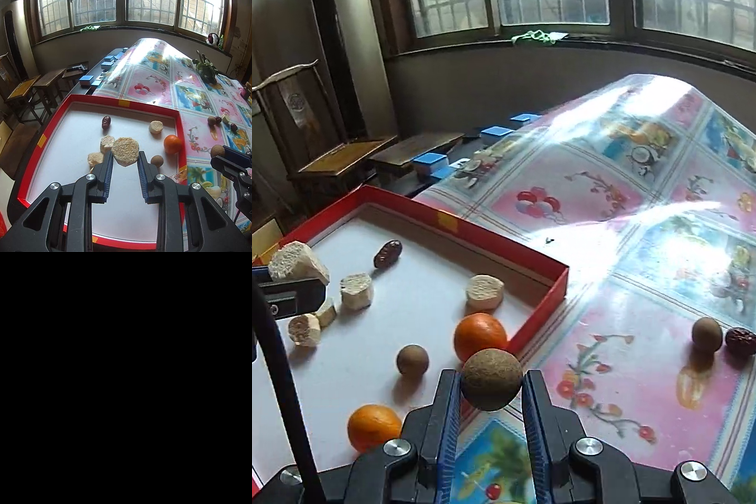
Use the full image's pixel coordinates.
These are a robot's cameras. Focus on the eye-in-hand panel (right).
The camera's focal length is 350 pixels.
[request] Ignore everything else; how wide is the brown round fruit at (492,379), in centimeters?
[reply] That'd be about 2.3 cm.
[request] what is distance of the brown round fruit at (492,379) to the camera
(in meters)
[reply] 0.114 m, roughly.
